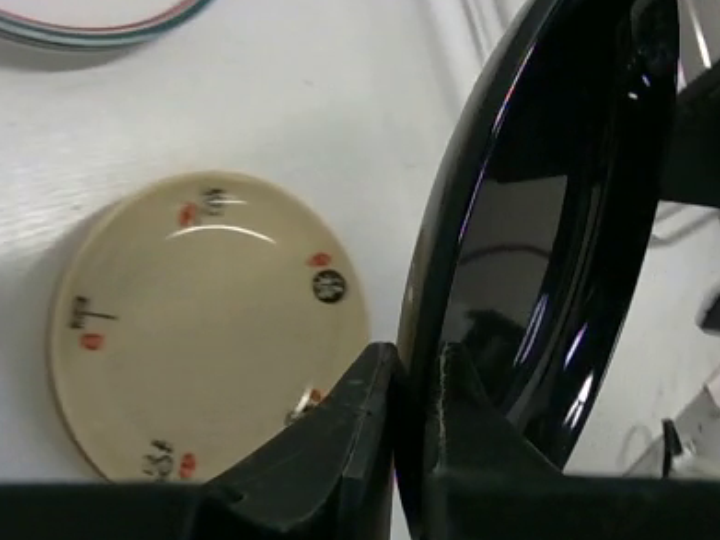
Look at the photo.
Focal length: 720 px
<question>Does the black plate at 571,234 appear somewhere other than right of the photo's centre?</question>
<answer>No.</answer>
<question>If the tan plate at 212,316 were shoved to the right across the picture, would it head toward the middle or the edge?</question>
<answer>The middle.</answer>
